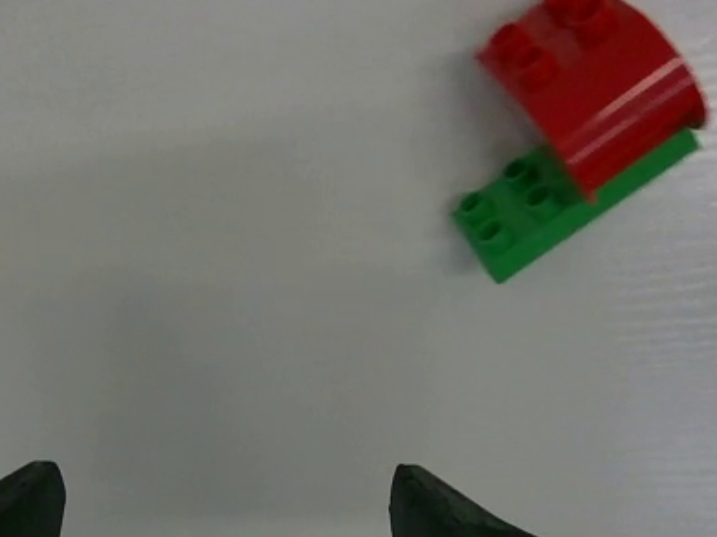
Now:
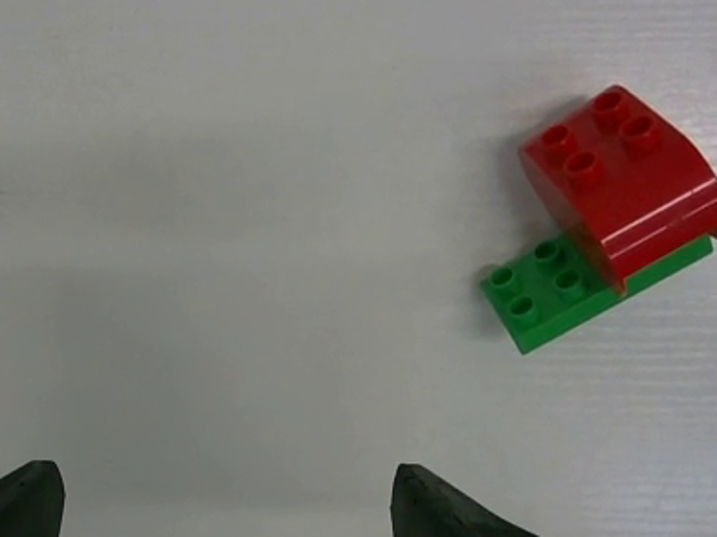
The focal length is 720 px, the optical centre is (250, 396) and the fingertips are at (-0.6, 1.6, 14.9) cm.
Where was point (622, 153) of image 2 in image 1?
[575, 43]
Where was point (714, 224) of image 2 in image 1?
[682, 110]
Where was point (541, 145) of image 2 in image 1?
[492, 49]
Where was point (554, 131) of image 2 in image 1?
[503, 30]
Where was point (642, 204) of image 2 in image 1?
[601, 97]
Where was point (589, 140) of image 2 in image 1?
[540, 34]
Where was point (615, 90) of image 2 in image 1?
out of view
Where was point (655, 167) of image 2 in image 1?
[611, 53]
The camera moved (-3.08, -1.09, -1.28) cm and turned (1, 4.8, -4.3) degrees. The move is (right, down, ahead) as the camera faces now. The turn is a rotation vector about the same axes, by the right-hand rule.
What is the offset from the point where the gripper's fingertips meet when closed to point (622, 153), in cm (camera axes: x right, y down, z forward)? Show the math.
Same point in image 1: (575, 43)
Lens distortion: small
Corrected for the turn = (575, 43) rotated by (-1, -4.8, 4.3) degrees = (526, 92)
Disparity in x = 526 - 622 = -96 px
Pixels from centre = 526 - 250 = 276 px
Depth = (focal length × move right - pixels from centre × move ahead) / disparity = (720 × (-3.08) - 276 × (-1.28)) / (-96) = (-2217.6 - (-353.28)) / (-96) = -1864.32 / (-96) = 19.4 cm
Right of the camera ≈ 10.1 cm
Down from the camera ≈ -6.7 cm
From the fingertips = (right, down, depth) - fingertips = (10.1, -6.7, 19.4) - (-0.6, 1.6, 14.9) = (10.7, -8.3, 4.5) cm
Between the fingers? no
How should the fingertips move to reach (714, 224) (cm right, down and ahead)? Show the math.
Same point in image 1: (682, 110)
Lens distortion: small
Corrected for the turn = (682, 110) rotated by (-1, -4.8, 4.3) degrees = (620, 166)
Disparity in x = 620 - 714 = -94 px
Pixels from centre = 620 - 250 = 370 px
Depth = (focal length × move right - pixels from centre × move ahead) / disparity = (720 × (-3.08) - 370 × (-1.28)) / (-94) = (-2217.6 - (-473.6)) / (-94) = -1744 / (-94) = 18.6 cm
Right of the camera ≈ 12.2 cm
Down from the camera ≈ -4.5 cm
From the fingertips = (right, down, depth) - fingertips = (12.2, -4.5, 18.6) - (-0.6, 1.6, 14.9) = (12.8, -6.1, 3.7) cm
Between the fingers? no
